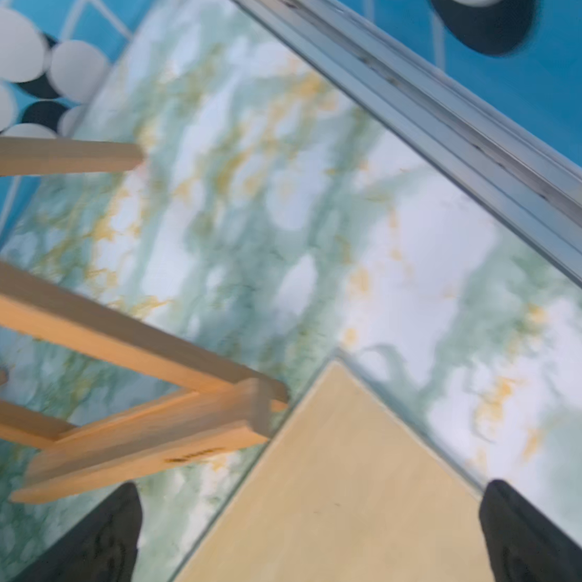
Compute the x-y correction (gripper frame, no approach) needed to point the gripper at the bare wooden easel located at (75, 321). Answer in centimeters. left by 8.7 centimeters and up by 2.2 centimeters
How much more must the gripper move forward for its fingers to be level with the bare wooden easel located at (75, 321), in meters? 0.053 meters
